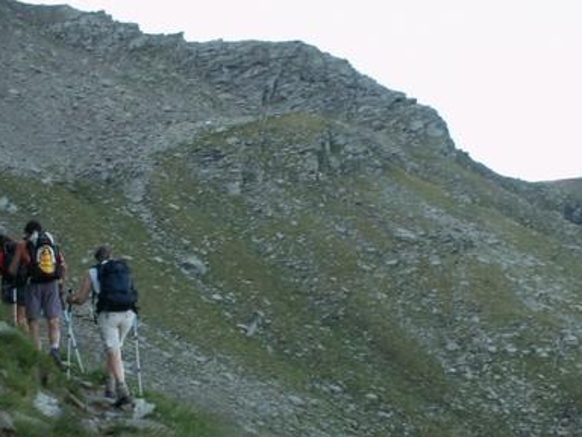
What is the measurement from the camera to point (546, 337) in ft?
107

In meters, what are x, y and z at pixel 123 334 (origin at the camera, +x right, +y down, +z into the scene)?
(-2.61, 1.80, 15.53)

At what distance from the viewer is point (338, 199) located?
40.8 meters

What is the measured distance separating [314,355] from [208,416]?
513 inches

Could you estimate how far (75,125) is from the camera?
44839 mm

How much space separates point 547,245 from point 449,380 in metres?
13.8

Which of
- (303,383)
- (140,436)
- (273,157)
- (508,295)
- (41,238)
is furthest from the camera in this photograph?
(273,157)

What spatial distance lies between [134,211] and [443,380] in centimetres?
1355

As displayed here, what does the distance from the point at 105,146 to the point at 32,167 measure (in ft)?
17.6

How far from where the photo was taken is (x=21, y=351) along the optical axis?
48.5 feet

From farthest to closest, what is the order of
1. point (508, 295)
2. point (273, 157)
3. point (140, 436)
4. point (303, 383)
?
point (273, 157) → point (508, 295) → point (303, 383) → point (140, 436)

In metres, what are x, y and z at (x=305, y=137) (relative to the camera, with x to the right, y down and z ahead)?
(0.62, -3.54, 44.47)

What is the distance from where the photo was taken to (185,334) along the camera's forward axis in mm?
28350

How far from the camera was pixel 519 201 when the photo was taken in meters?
50.7

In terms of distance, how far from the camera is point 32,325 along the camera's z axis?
17.3m

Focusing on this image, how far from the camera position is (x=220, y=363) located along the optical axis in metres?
27.0

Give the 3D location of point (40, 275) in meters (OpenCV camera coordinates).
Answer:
(-4.39, 0.99, 17.43)

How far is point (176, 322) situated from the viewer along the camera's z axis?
29.0 metres

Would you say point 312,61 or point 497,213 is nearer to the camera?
point 497,213

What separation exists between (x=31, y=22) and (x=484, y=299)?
34860mm

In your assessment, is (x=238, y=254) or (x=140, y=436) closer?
(x=140, y=436)

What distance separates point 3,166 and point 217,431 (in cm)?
2400

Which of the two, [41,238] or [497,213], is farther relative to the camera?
[497,213]
